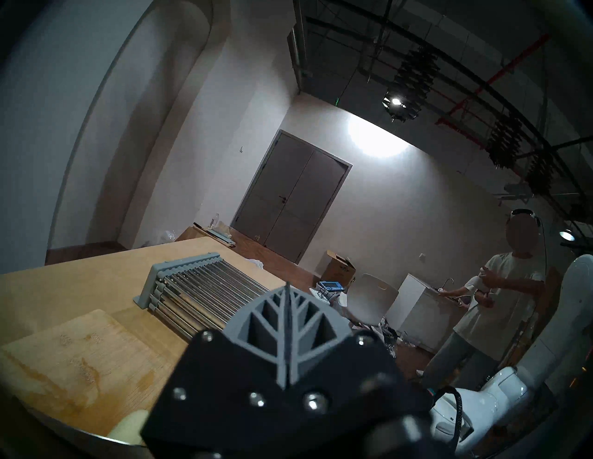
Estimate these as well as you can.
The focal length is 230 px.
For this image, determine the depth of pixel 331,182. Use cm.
417

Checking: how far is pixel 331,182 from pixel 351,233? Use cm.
103

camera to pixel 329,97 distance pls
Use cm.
443

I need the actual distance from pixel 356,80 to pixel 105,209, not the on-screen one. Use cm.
500

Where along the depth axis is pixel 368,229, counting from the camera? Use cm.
415

